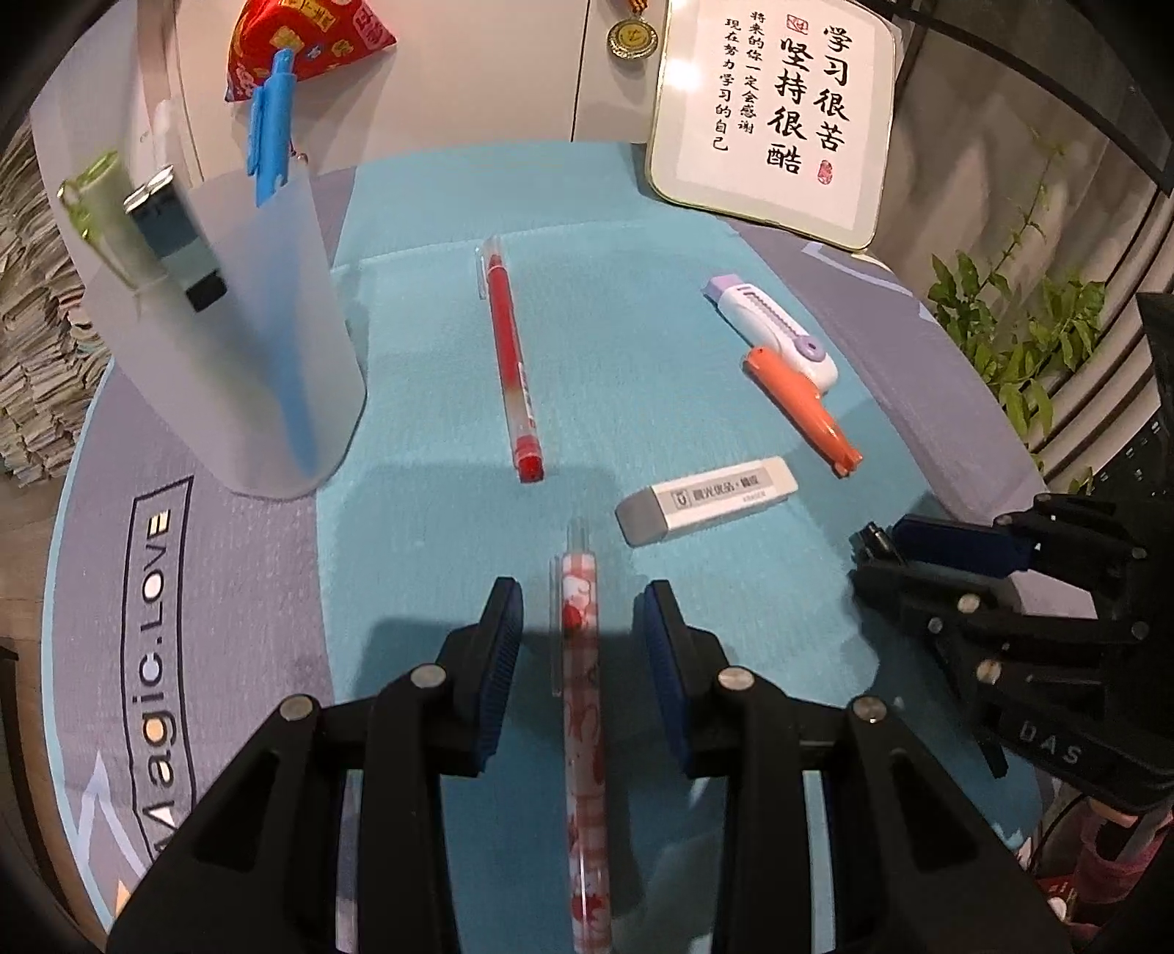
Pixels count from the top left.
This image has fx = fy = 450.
<question>If the gripper is at the image centre, which way, right or left, must it move in the image to reach the purple-white cutter?</question>
<answer>right</answer>
<question>Is it accurate to tell a viewer of this photo that the red pen at (x=514, y=368) sits on the right side of the purple-white cutter?</question>
<answer>no</answer>
<question>In standard image pixel coordinates, would the check x(the red pen at (x=514, y=368)) > x(the white eraser) pass?</question>
<answer>no</answer>
